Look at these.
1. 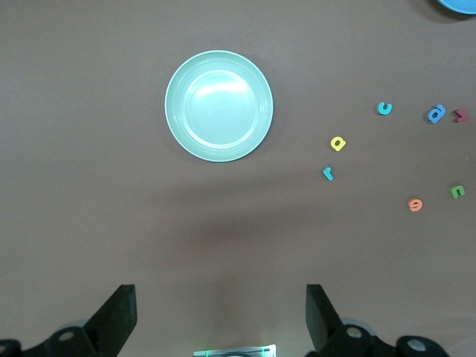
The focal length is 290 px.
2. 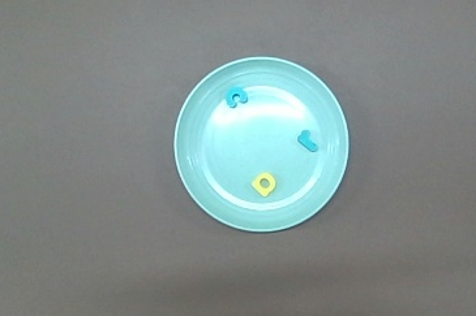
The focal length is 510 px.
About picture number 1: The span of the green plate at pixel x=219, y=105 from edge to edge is 20 centimetres.
